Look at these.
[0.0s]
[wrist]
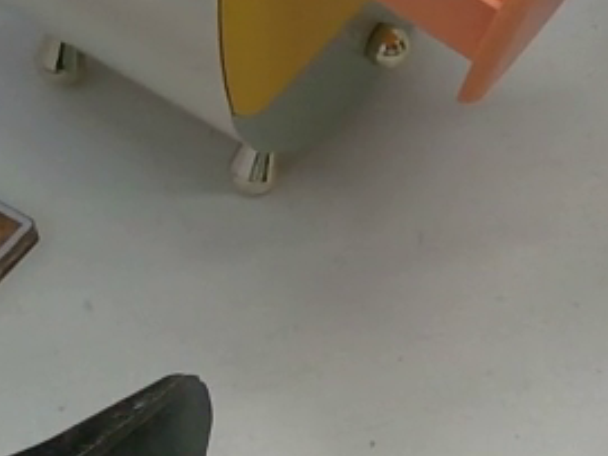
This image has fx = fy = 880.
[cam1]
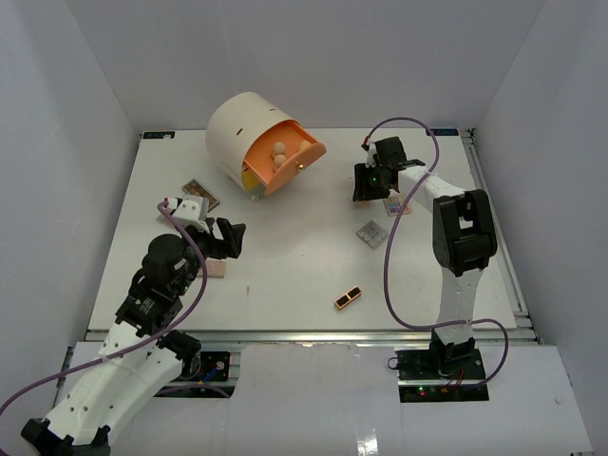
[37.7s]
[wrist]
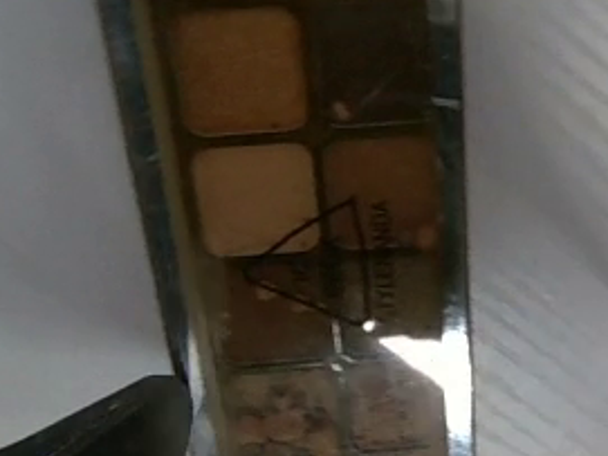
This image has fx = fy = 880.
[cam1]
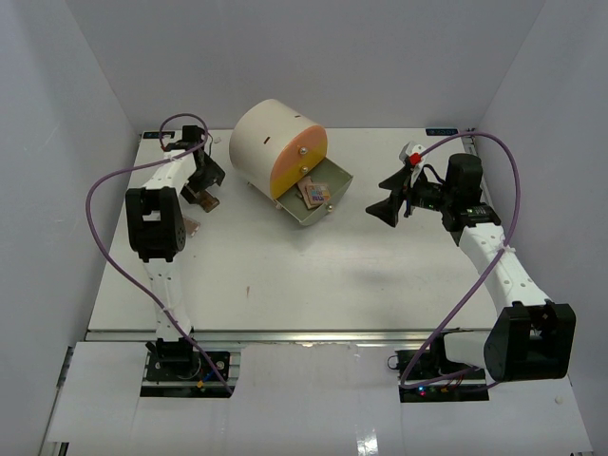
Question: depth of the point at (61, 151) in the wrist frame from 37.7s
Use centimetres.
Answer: Close to 15.2 centimeters.

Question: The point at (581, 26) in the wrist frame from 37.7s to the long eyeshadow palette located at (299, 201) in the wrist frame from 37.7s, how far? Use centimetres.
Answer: Estimated: 5.4 centimeters.

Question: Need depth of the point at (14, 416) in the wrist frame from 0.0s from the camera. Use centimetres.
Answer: I'd say 40.4 centimeters.

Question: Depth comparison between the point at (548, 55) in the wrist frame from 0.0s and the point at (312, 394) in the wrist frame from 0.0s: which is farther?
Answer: The point at (548, 55) in the wrist frame from 0.0s, I'd say.

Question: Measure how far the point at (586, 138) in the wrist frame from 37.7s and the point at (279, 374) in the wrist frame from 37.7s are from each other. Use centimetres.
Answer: 6.8 centimeters or so.

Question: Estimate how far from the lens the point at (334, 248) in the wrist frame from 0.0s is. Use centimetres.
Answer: It's 45.8 centimeters away.

